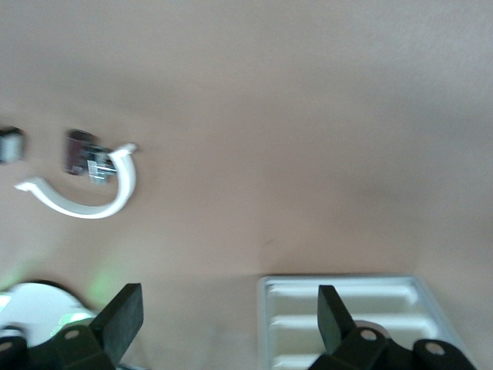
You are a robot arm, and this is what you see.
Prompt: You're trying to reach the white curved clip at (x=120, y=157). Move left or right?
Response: Left.

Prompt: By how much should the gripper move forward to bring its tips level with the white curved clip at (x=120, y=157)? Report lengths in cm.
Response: 26.1 cm.

